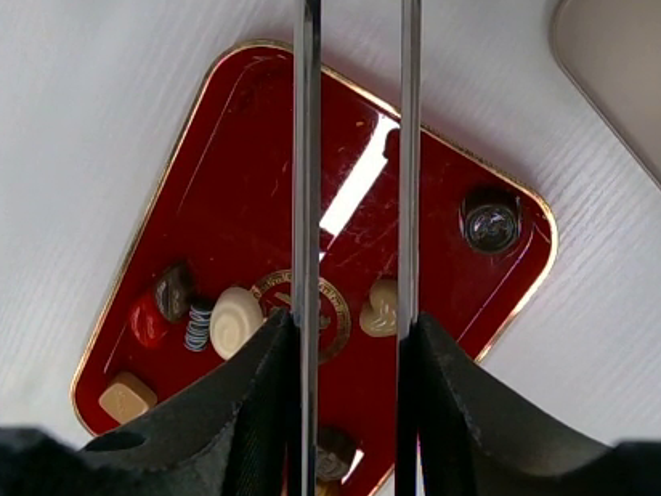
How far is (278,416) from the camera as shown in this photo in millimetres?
105

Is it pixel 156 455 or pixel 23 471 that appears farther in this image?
pixel 156 455

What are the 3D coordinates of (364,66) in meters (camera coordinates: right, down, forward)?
(0.015, -0.078, 0.268)

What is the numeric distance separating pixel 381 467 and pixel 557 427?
269mm

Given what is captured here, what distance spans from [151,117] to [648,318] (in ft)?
0.819

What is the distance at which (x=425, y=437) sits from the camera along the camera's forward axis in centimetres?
10.7

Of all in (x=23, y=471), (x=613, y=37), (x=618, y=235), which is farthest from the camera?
(x=618, y=235)

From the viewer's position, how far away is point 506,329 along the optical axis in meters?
0.292

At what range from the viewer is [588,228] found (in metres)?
0.275

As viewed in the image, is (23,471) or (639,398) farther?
(639,398)

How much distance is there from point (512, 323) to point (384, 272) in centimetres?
6.7

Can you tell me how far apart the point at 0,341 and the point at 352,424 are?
0.671ft

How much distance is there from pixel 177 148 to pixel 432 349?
0.695 feet

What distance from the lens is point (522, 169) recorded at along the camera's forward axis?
0.888ft

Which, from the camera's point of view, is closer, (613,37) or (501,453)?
(501,453)

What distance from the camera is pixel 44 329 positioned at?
0.355 m

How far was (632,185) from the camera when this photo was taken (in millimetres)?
264

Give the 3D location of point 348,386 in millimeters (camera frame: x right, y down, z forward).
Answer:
(10, 72, 327)

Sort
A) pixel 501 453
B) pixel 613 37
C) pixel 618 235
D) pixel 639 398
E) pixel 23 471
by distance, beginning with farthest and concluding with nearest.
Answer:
pixel 639 398, pixel 618 235, pixel 613 37, pixel 501 453, pixel 23 471

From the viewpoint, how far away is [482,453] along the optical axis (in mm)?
67

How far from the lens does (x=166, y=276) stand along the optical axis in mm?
315

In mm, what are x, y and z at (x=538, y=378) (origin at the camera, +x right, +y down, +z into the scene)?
(103, 65, 307)

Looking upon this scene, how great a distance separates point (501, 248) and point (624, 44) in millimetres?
96
